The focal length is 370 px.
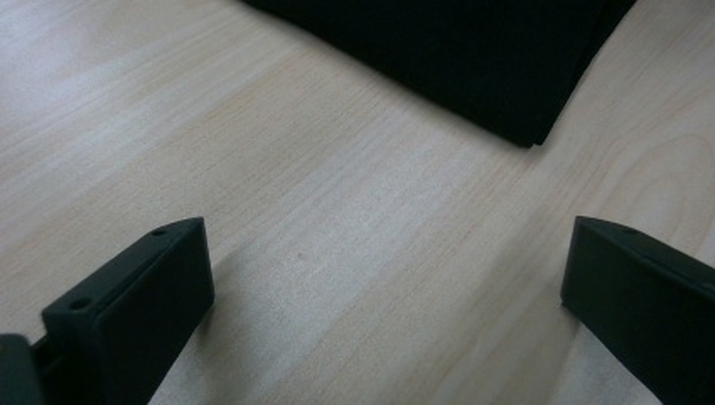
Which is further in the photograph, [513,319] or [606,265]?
[513,319]

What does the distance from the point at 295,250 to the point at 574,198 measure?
3.61 inches

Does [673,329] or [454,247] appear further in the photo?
[454,247]

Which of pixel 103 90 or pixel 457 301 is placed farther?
pixel 103 90

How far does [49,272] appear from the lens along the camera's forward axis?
10.7cm

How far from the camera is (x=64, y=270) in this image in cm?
10.7

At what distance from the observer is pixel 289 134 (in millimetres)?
131

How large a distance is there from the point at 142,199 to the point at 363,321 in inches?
3.17

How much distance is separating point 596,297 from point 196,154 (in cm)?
12.3

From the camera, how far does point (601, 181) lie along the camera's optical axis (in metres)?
0.122

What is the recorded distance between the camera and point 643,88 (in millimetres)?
141

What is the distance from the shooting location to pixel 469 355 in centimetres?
9.9

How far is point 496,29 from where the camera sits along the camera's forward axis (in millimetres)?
150

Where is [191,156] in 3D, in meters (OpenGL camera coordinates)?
(-0.057, 0.016, -0.125)

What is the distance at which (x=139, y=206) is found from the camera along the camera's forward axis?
11.7 centimetres

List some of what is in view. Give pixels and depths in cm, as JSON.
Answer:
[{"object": "cloth", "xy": [471, 58], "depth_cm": 14.4}]

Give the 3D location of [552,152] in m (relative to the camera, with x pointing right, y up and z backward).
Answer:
(0.069, 0.018, -0.129)
